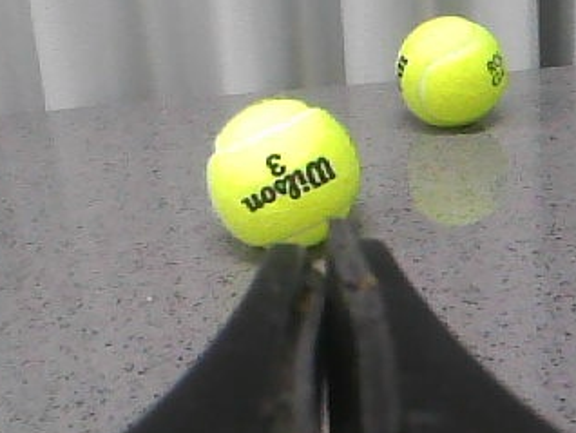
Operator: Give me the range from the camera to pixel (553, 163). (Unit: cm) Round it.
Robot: 47 cm
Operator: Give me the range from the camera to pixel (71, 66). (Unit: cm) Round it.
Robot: 67 cm
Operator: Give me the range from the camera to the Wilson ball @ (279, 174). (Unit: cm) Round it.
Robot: 37 cm
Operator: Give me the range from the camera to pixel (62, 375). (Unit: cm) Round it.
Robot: 33 cm
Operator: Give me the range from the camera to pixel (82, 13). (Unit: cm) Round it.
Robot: 66 cm
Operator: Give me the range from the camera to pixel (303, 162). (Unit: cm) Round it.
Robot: 38 cm
